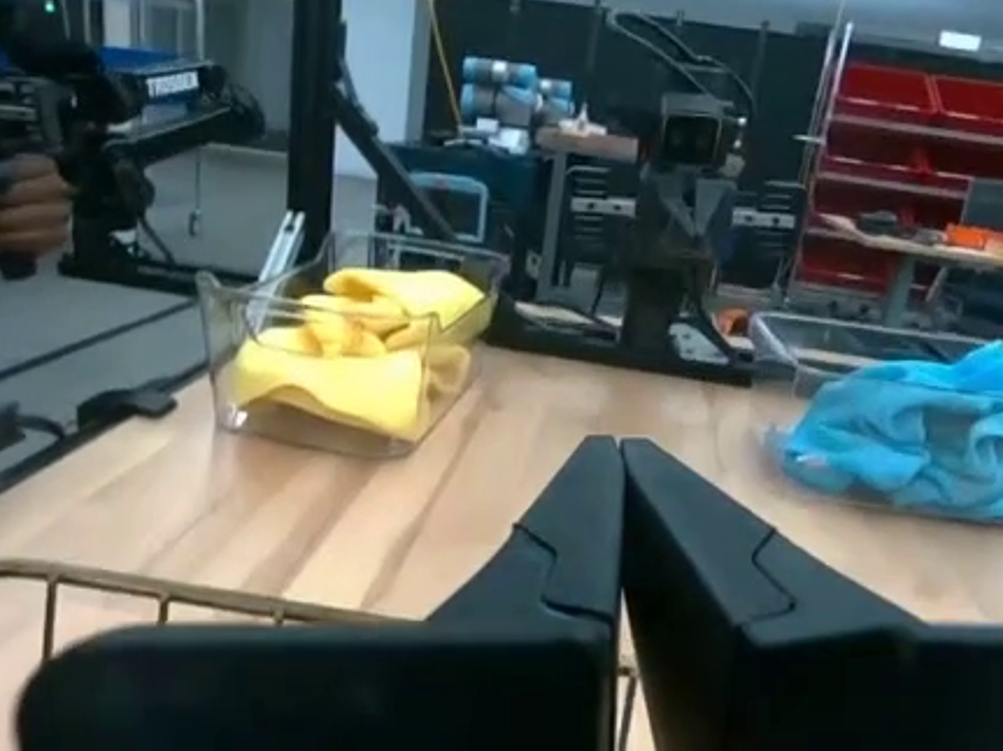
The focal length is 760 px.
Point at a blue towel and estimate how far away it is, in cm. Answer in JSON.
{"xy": [915, 433], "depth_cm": 53.0}
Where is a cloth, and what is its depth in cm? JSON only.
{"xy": [357, 366], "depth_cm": 52.0}
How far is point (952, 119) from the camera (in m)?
3.607
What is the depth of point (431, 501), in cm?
46.5
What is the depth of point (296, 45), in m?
0.727
